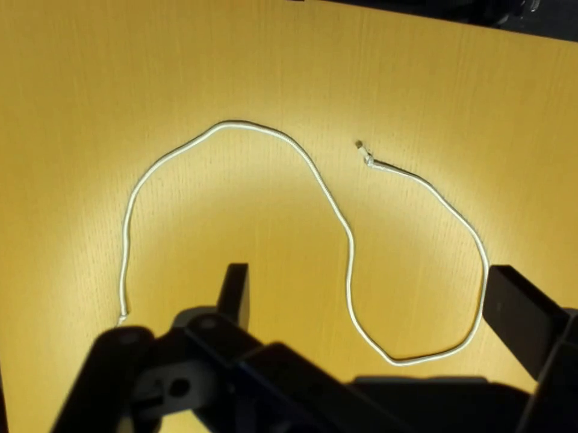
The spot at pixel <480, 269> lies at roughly 563 mm from the camera.
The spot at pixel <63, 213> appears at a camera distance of 533 mm.
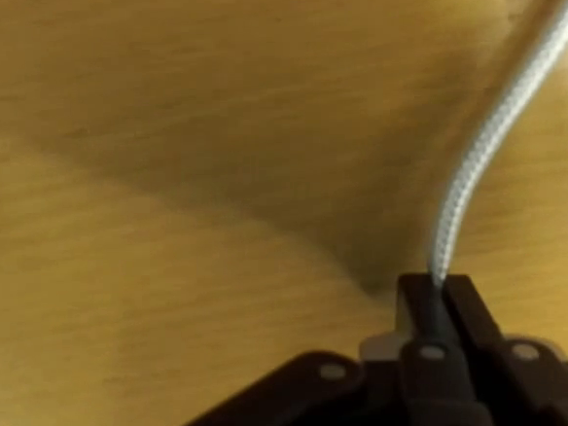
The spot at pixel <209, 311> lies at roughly 194 mm from the camera.
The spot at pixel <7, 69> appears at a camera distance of 166 mm.
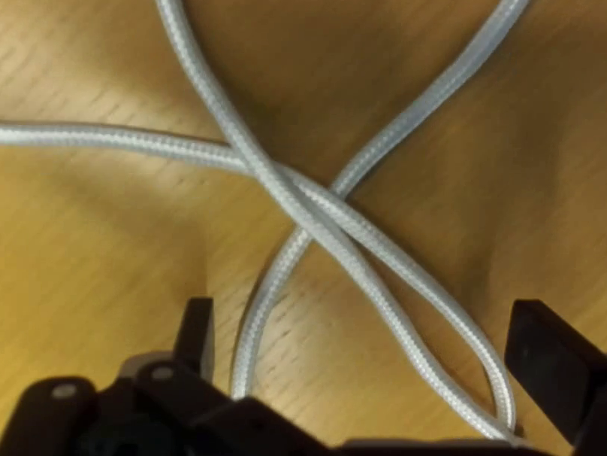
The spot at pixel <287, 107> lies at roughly 161 mm from the camera.
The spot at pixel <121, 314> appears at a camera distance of 168 mm.
